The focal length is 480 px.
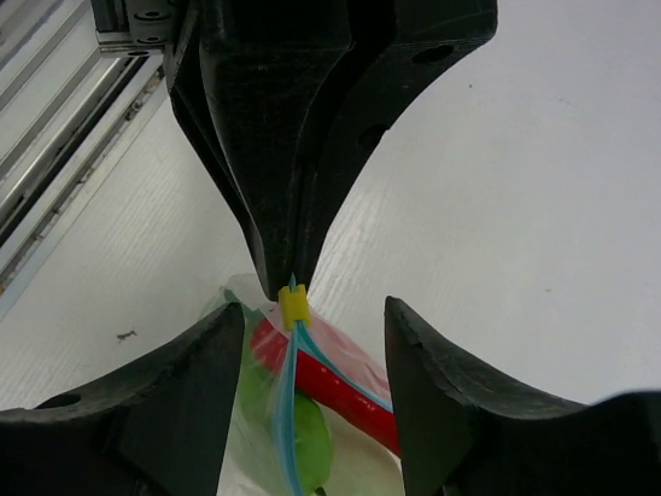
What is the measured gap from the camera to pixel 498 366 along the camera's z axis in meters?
0.359

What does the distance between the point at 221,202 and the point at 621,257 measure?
0.337 metres

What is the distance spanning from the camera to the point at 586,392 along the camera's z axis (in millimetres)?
369

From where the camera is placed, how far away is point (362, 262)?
355 mm

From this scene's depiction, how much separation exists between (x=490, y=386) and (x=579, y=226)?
1.233 feet

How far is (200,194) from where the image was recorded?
0.341 m

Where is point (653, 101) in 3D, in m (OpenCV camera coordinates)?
(0.312, -0.141, 0.457)

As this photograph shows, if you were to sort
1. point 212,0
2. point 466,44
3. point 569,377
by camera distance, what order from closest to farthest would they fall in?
point 212,0, point 466,44, point 569,377

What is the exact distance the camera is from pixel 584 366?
0.374 m

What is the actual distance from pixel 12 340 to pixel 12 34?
0.715 ft

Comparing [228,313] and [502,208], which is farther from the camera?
[502,208]

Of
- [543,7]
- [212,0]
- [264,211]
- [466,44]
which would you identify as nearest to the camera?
[212,0]

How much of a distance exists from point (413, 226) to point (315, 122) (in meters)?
0.267

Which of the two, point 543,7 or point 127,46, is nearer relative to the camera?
point 127,46

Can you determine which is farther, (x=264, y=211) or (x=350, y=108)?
(x=264, y=211)

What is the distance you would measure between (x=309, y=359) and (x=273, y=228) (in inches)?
2.23

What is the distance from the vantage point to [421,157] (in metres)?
0.387

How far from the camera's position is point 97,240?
31.8cm

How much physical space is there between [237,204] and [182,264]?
179mm

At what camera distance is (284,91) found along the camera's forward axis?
0.093 meters

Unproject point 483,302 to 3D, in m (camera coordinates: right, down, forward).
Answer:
(0.118, 0.042, 0.368)

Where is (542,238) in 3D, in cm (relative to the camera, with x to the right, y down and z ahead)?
(17.5, -0.8, 39.4)

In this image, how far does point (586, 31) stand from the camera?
1.512 feet
